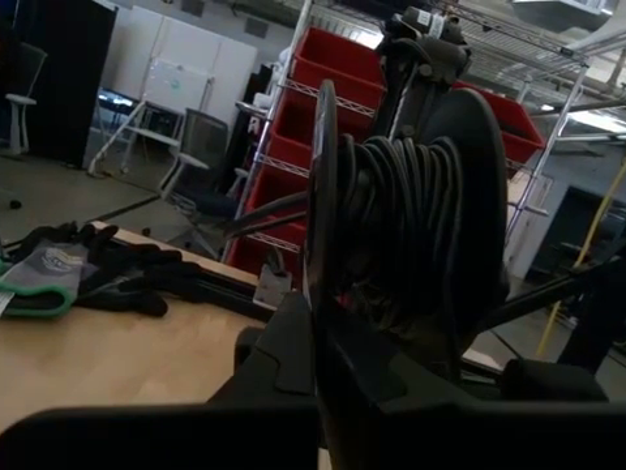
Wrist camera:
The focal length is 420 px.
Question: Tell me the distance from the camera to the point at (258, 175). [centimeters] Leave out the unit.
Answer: 187

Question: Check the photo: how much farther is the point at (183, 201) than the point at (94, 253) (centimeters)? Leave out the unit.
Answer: 247

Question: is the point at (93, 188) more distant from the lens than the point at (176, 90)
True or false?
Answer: false

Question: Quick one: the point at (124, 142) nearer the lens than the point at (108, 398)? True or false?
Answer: false

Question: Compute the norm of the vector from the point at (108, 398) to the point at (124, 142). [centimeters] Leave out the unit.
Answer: 484

